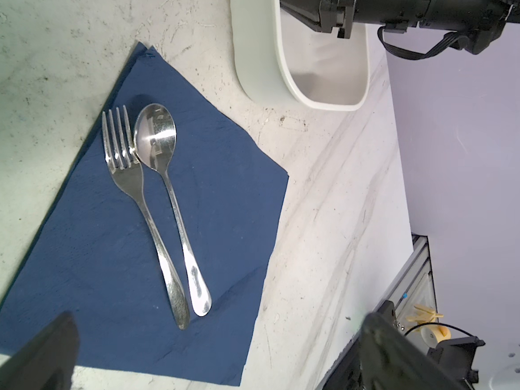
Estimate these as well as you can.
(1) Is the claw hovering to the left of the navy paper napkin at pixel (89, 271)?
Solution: no
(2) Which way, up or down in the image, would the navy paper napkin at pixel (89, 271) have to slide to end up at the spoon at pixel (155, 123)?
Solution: up
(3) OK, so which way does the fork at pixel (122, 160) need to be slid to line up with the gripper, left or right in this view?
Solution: right
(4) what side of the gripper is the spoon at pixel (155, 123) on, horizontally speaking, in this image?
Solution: left
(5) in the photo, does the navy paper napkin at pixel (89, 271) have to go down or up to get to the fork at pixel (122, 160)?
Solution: up
